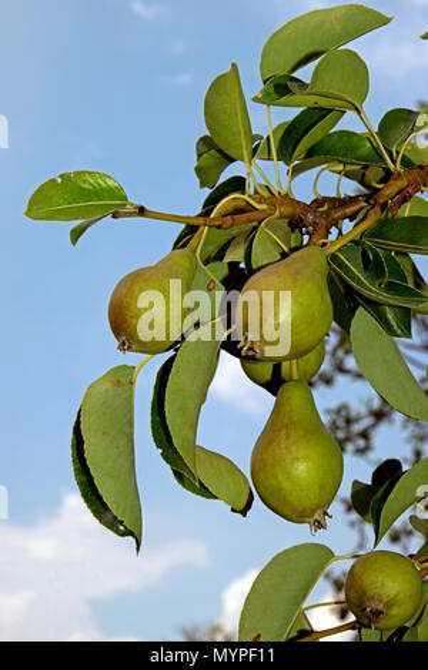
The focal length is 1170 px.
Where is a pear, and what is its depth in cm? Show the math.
Position in the image: (297, 459)
Opposite edges: (290, 382), (303, 522)
Apparent size = sqrt((303 - 290)^2 + (522 - 382)^2) = 141 px
True size: about 8.2 cm
Depth = focal length * true size / apparent size = 1170 * 8.2 / 141 = 68.0 cm
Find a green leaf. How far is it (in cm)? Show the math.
Position in the image: (113, 445)
Opposite edges: (106, 374), (137, 549)
Apparent size = sqrt((137 - 106)^2 + (549 - 374)^2) = 178 px
True size: about 10.3 cm
Depth = focal length * true size / apparent size = 1170 * 10.3 / 178 = 67.7 cm
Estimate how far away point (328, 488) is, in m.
0.679
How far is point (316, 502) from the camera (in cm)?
67.7
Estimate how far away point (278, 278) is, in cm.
63.3
